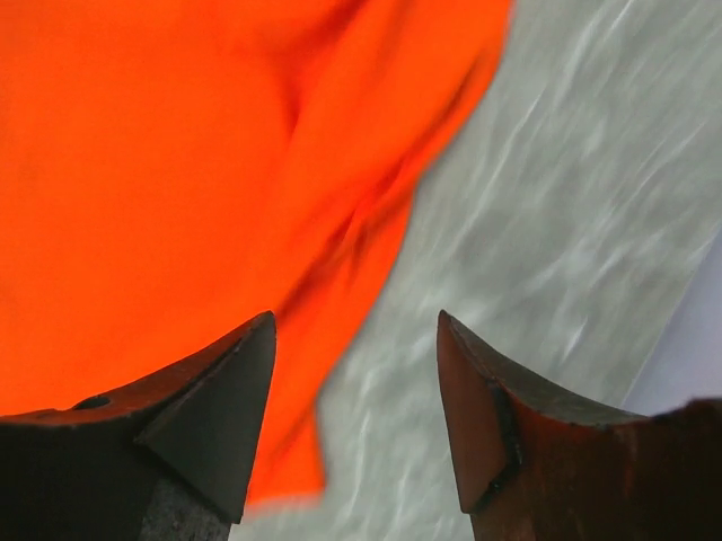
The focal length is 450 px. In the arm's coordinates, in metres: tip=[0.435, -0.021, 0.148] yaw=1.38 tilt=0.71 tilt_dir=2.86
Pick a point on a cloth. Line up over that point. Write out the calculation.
Cloth: at (214, 160)
Going straight down, the gripper lands at: (347, 262)
Gap right in the image ≈ -0.079 m
Gap up in the image ≈ 0.063 m
Image right, in the arm's axes = (cos(yaw), sin(yaw)) = (cos(1.38), sin(1.38)) = (0.190, 0.982)
Image up, in the arm's axes = (-sin(yaw), cos(yaw)) = (-0.982, 0.190)
Move = gap right · image right + gap up · image up = -0.079 · (0.190, 0.982) + 0.063 · (-0.982, 0.190) = (-0.077, -0.066) m
Goal = tip + move = (0.435, -0.021) + (-0.077, -0.066) = (0.358, -0.087) m
Length of the move = √((-0.077)² + (-0.066)²) = 0.101 m
Lined up before moving (within 0.02 m)? 0.101 ≥ 0.02, so no
